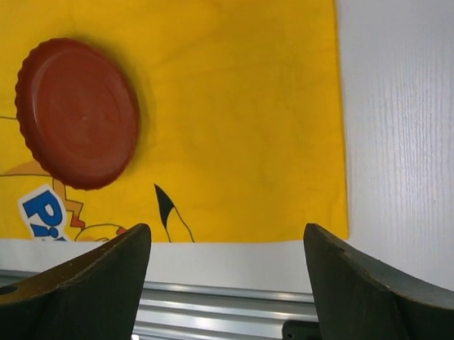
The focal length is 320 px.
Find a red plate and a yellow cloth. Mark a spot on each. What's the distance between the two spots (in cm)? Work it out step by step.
Red plate: at (75, 101), depth: about 38.1 cm
Yellow cloth: at (231, 68), depth: about 31.7 cm
Gap in the image plane: about 18.8 cm
Depth gap = 38.1 - 31.7 = 6.4 cm
Straight-line distance = sqrt(gap in the image plane^2 + depth gap^2) = sqrt(18.8^2 + 6.4^2) = 19.9 cm
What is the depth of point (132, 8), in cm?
32.9
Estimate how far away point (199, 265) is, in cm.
40.4
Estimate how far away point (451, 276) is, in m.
0.31
